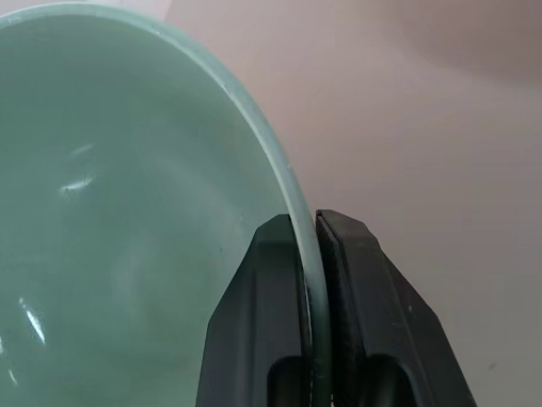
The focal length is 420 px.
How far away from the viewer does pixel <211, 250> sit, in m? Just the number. 0.120
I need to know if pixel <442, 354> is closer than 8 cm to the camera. yes
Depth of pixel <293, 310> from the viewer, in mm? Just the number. 63
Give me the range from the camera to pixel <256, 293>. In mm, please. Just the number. 65
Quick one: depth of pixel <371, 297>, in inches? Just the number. 2.5
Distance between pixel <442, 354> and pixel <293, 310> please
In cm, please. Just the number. 2.2
